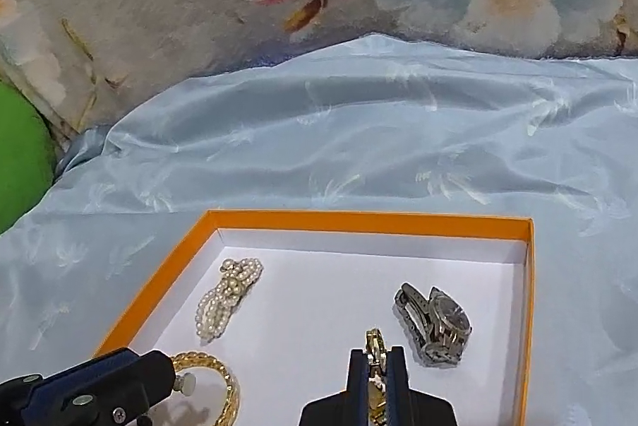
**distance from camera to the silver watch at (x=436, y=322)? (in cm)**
19.6

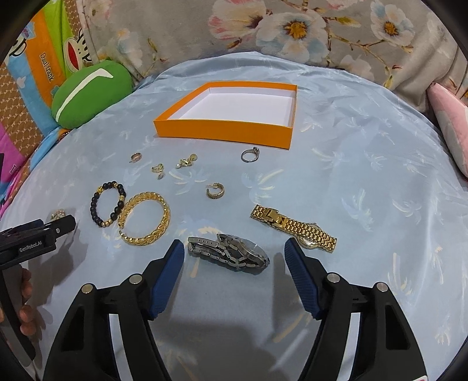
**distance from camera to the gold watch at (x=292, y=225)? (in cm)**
14.3

